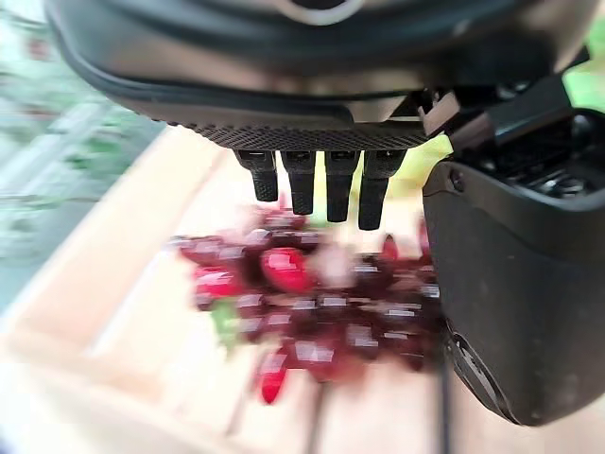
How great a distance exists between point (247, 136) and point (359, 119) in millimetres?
30

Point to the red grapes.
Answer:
(303, 304)

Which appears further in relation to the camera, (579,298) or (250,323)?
(250,323)

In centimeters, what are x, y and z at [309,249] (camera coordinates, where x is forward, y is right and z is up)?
(16.3, -0.4, -0.6)

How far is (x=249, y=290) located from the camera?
161 mm

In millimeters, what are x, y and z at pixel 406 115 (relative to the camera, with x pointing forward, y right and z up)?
(65, 20, 28)

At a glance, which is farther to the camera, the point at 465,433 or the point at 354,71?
the point at 465,433

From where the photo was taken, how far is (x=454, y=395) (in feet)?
0.527

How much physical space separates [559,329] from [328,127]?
0.222ft

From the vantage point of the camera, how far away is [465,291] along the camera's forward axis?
8.1 centimetres

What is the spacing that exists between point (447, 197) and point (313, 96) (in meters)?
0.041

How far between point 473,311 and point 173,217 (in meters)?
0.320

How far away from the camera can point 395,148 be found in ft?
0.260

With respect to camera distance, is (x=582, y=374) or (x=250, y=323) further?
(x=250, y=323)

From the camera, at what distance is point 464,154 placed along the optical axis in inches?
2.53

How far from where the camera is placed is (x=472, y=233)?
6.9 centimetres

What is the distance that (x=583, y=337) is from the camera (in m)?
0.063

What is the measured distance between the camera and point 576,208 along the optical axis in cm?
5.0
